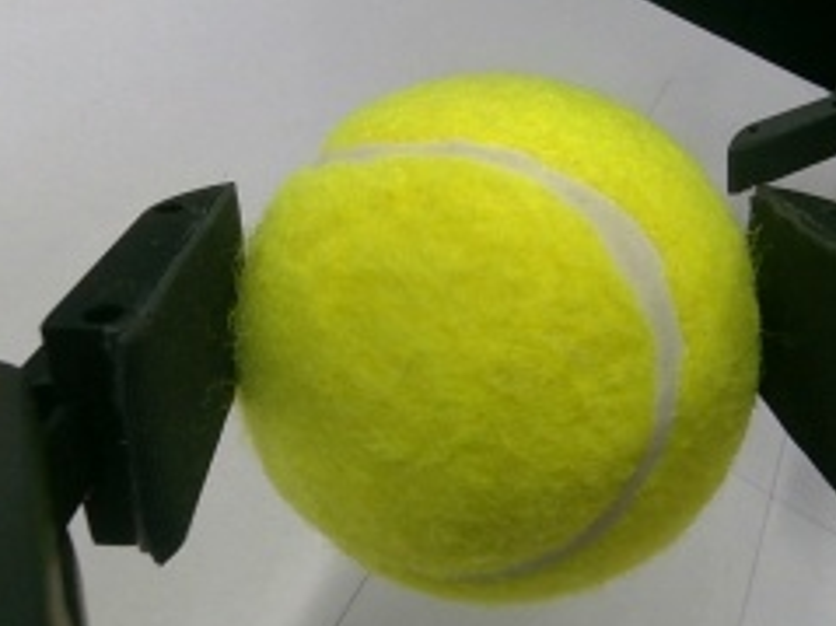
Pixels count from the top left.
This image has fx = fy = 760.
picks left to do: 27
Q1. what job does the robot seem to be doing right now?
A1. gripping a tennis ball

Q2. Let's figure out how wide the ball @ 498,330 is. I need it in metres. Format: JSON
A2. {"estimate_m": 0.067}

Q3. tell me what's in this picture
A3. a yellow tennis ball sits between the black jaws of a gripper, with a pale grey surface behind it.

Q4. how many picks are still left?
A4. 27 picks

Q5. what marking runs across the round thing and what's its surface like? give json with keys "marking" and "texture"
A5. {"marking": "curved whitish seam line", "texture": "fuzzy"}

